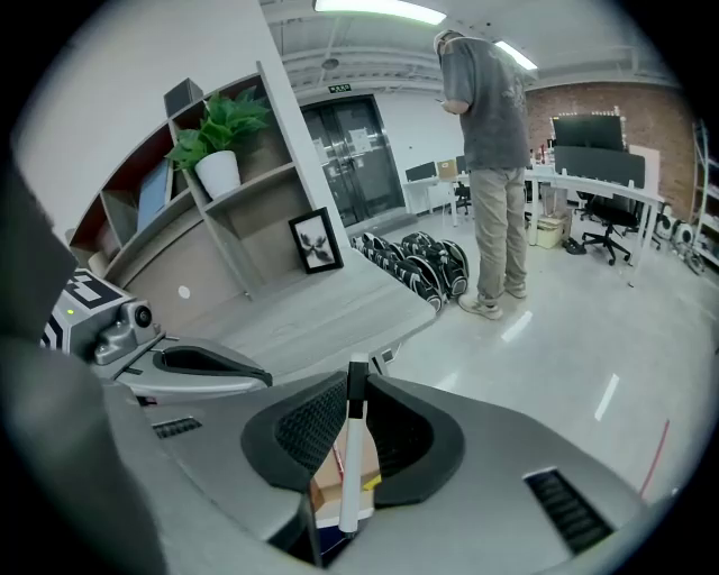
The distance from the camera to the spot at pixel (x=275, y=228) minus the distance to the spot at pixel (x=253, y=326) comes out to 0.172 m.
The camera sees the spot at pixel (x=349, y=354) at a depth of 0.194 m.
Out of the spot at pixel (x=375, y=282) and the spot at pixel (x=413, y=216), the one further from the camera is the spot at pixel (x=413, y=216).
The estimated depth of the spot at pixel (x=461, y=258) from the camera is 1.029 m.
